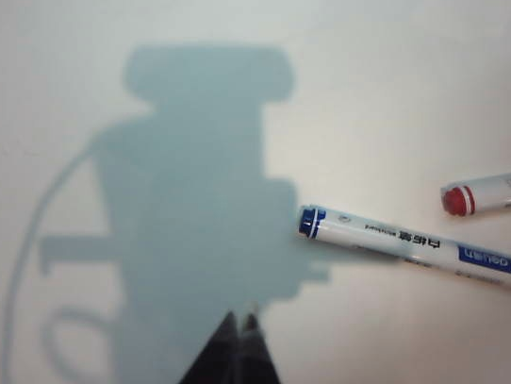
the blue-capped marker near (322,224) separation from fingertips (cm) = 12.3
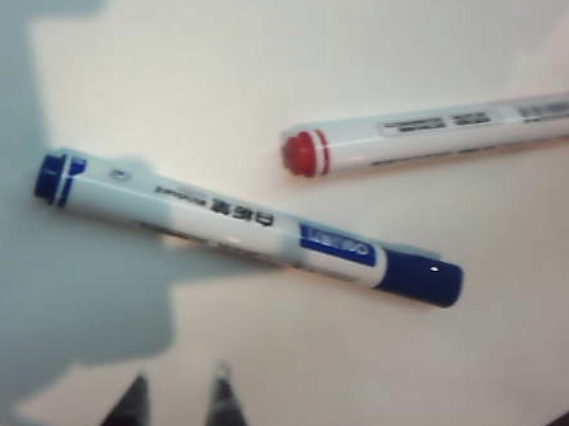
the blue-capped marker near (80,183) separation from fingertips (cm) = 8.1
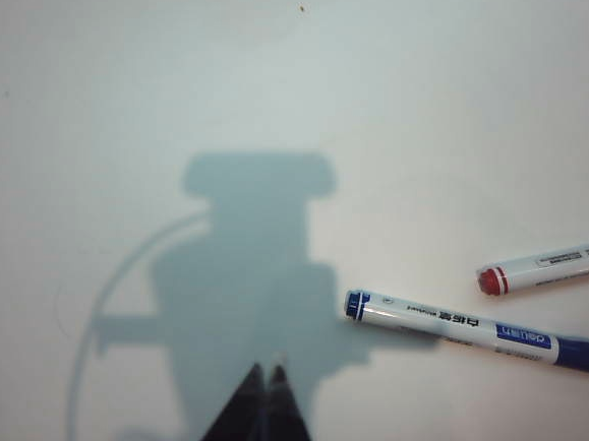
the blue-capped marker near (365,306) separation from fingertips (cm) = 16.4
